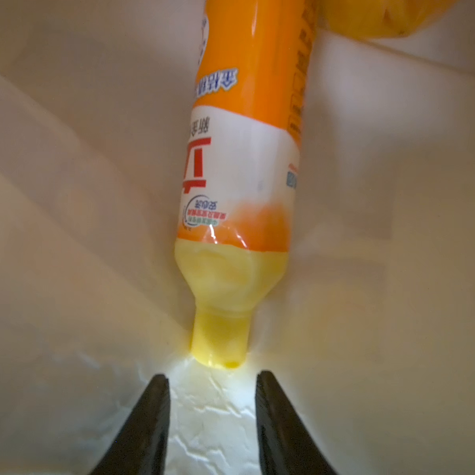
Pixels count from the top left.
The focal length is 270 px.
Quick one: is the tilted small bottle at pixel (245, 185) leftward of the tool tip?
no

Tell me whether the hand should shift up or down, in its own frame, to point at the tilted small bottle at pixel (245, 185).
up

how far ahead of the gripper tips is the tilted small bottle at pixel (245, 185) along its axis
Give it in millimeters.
38

